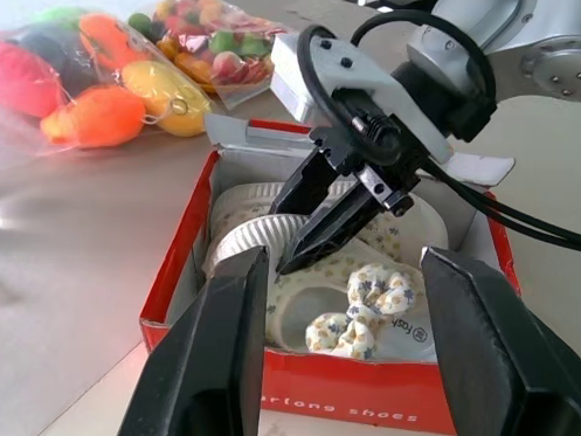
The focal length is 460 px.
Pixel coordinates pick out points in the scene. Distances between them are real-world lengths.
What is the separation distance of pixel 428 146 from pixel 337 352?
10.6 cm

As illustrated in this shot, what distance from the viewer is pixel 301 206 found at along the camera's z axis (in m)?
0.27

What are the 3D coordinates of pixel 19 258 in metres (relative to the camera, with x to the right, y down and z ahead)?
(-0.178, 0.027, 0.307)

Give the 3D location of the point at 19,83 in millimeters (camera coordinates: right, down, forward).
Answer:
(-202, -101, 354)

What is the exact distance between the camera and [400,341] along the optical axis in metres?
0.24

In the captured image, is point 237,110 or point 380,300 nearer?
point 380,300

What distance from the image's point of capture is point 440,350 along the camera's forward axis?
0.288 feet

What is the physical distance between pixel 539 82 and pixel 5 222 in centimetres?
34.3

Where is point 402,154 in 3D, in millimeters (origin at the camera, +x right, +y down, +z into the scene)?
(50, -28, 203)

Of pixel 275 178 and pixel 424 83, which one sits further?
pixel 275 178

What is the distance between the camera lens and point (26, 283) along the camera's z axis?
11.60 inches

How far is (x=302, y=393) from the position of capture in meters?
0.23

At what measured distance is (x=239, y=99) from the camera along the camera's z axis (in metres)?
0.46

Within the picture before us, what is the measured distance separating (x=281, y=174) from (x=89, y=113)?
0.17m

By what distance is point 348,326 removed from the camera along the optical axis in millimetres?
224

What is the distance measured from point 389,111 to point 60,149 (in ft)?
0.93

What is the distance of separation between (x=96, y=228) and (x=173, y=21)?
0.28 m

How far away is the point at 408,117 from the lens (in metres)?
0.20

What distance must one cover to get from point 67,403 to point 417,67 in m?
0.26

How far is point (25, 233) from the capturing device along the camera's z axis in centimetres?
32.3

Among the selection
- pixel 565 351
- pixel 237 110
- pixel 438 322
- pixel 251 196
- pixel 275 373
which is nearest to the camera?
pixel 565 351

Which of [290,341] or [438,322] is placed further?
[290,341]

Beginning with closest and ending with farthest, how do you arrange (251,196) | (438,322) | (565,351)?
1. (565,351)
2. (438,322)
3. (251,196)
